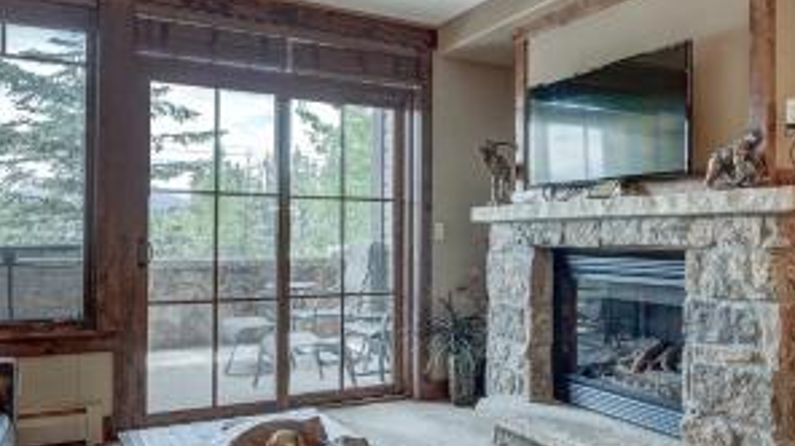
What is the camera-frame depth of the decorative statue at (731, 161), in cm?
278.7
